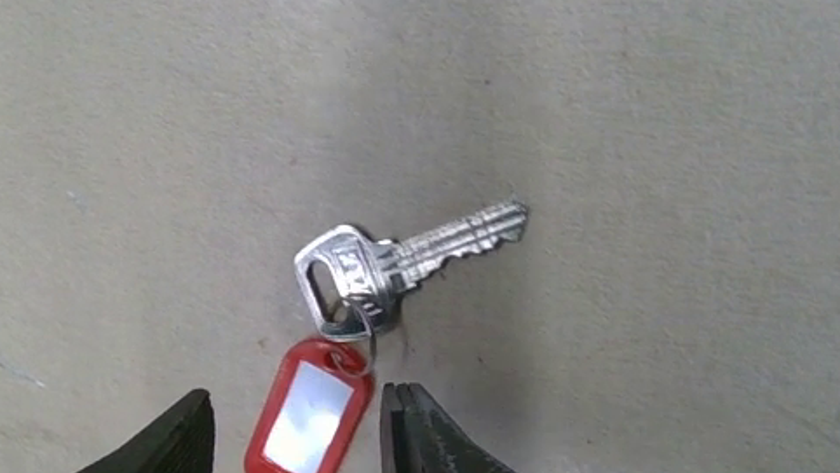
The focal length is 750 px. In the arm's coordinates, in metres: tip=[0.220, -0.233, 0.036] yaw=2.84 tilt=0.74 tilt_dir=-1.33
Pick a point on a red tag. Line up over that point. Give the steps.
Red tag: pixel (323, 377)
Going straight down, the gripper lands at: (355, 362)
Error right in the picture ≈ -0.007 m
Error up in the picture ≈ -0.004 m
Picture right, in the arm's axes = (cos(yaw), sin(yaw)) = (cos(2.84), sin(2.84)) = (-0.955, 0.297)
Picture up, in the arm's axes = (-sin(yaw), cos(yaw)) = (-0.297, -0.955)
Move = error right × picture right + error up × picture up = -0.007 × (-0.955, 0.297) + (-0.004) × (-0.297, -0.955) = (0.008, 0.002) m
Goal = tip + move = (0.220, -0.233) + (0.008, 0.002) = (0.228, -0.231) m
Distance to move = √(0.008² + 0.002²) = 0.008 m
Lined up already (within 0.02 m)? 0.008 < 0.02, so yes
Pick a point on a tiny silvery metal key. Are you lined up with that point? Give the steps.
Tiny silvery metal key: pixel (380, 267)
Going straight down, the gripper lands at: (355, 362)
Error right in the picture ≈ 0.006 m
Error up in the picture ≈ 0.022 m
Picture right, in the arm's axes = (cos(yaw), sin(yaw)) = (cos(2.84), sin(2.84)) = (-0.955, 0.297)
Picture up, in the arm's axes = (-sin(yaw), cos(yaw)) = (-0.297, -0.955)
Move = error right × picture right + error up × picture up = 0.006 × (-0.955, 0.297) + 0.022 × (-0.297, -0.955) = (-0.012, -0.019) m
Goal = tip + move = (0.220, -0.233) + (-0.012, -0.019) = (0.208, -0.252) m
Distance to move = √((-0.012)² + (-0.019)²) = 0.022 m
Lined up (within 0.02 m)? 0.022 ≥ 0.02, so no
